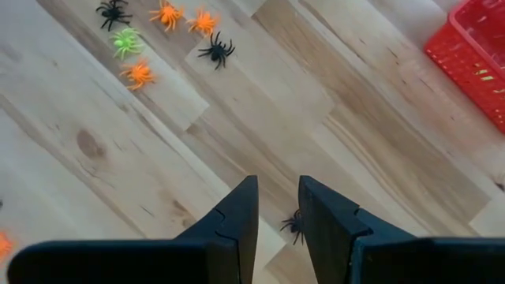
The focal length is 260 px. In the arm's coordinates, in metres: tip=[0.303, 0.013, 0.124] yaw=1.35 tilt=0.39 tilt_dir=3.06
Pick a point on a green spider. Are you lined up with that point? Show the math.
Green spider: at (125, 36)
Going straight down, the gripper lands at: (277, 167)
Gap right in the image ≈ -0.148 m
Gap up in the image ≈ 0.126 m
Image right, in the arm's axes = (cos(yaw), sin(yaw)) = (cos(1.35), sin(1.35)) = (0.219, 0.976)
Image up, in the arm's axes = (-sin(yaw), cos(yaw)) = (-0.976, 0.219)
Move = gap right × image right + gap up × image up = -0.148 × (0.219, 0.976) + 0.126 × (-0.976, 0.219) = (-0.155, -0.117) m
Target = tip + move = (0.303, 0.013) + (-0.155, -0.117) = (0.148, -0.104) m
Distance to move = √((-0.155)² + (-0.117)²) = 0.194 m
Lined up (within 0.02 m)? 0.194 ≥ 0.02, so no
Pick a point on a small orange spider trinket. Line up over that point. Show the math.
Small orange spider trinket: at (203, 24)
Going straight down, the gripper lands at: (277, 167)
Gap right in the image ≈ -0.072 m
Gap up in the image ≈ 0.138 m
Image right, in the arm's axes = (cos(yaw), sin(yaw)) = (cos(1.35), sin(1.35)) = (0.219, 0.976)
Image up, in the arm's axes = (-sin(yaw), cos(yaw)) = (-0.976, 0.219)
Move = gap right × image right + gap up × image up = -0.072 × (0.219, 0.976) + 0.138 × (-0.976, 0.219) = (-0.150, -0.040) m
Target = tip + move = (0.303, 0.013) + (-0.150, -0.040) = (0.153, -0.027) m
Distance to move = √((-0.150)² + (-0.040)²) = 0.155 m
Lined up already (within 0.02 m)? 0.155 ≥ 0.02, so no
